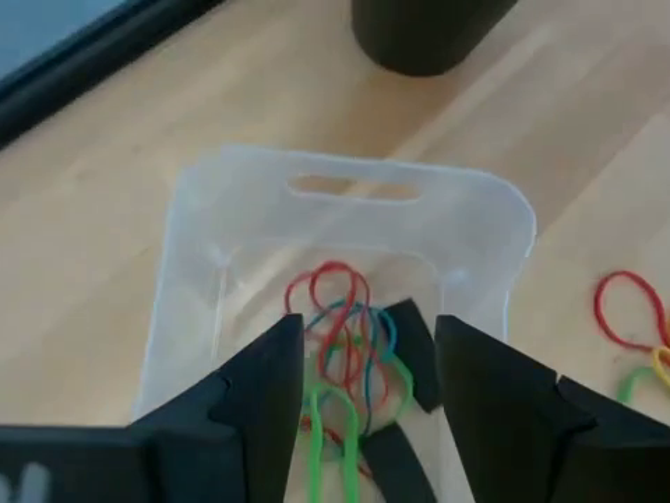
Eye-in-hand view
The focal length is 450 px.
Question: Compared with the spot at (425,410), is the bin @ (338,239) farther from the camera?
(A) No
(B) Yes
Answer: B

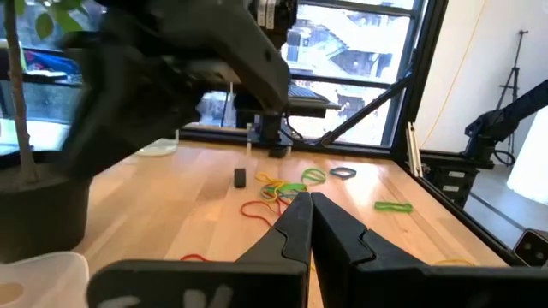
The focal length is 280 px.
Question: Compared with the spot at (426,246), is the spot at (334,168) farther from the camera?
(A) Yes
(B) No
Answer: A

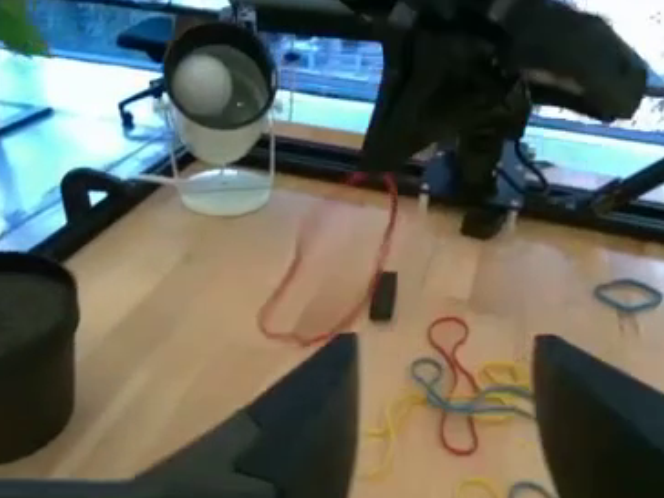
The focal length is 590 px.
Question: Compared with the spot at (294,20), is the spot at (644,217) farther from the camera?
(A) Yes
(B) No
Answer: B

